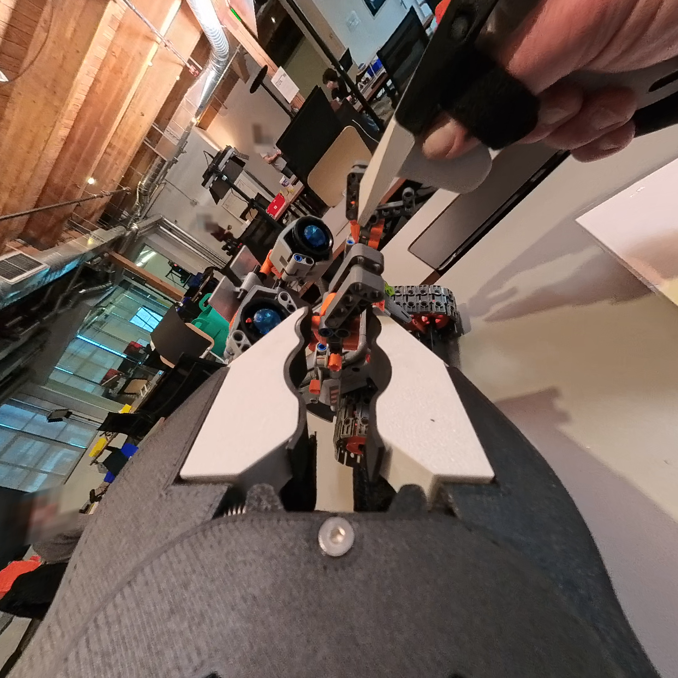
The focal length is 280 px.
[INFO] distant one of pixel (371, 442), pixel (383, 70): Pixel (383, 70).
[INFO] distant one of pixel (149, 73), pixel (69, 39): Pixel (149, 73).
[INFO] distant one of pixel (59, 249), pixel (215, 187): Pixel (59, 249).
